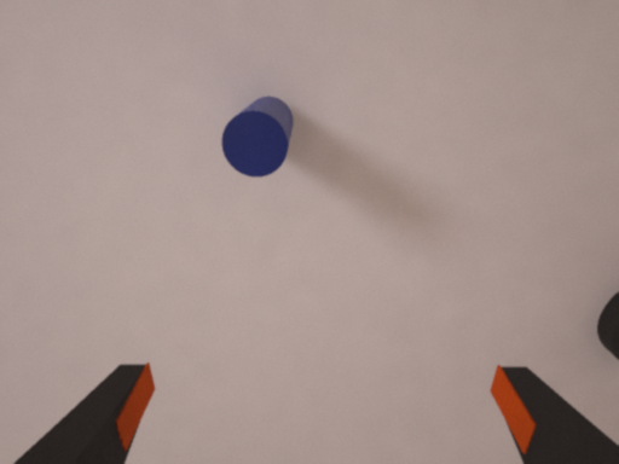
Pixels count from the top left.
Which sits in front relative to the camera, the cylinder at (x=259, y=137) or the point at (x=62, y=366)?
The cylinder at (x=259, y=137).

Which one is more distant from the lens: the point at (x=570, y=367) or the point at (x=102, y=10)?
The point at (x=570, y=367).

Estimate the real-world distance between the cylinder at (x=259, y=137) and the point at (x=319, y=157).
~9 centimeters.

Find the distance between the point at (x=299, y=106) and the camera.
~25 centimeters.

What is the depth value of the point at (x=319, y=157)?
~26 centimeters.

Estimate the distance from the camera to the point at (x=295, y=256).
~29 centimeters.

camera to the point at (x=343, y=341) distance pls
~33 centimeters.

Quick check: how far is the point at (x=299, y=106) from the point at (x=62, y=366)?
~31 centimeters.

